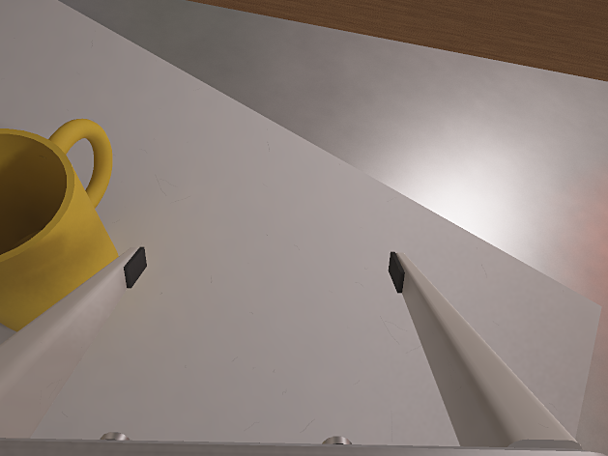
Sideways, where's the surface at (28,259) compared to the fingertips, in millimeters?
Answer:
94 mm to the left
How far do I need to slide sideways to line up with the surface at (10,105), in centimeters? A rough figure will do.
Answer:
20 cm to the left
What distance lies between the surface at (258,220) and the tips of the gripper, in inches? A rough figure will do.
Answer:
5 in
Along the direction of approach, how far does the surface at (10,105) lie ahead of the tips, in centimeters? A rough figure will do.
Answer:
17 cm
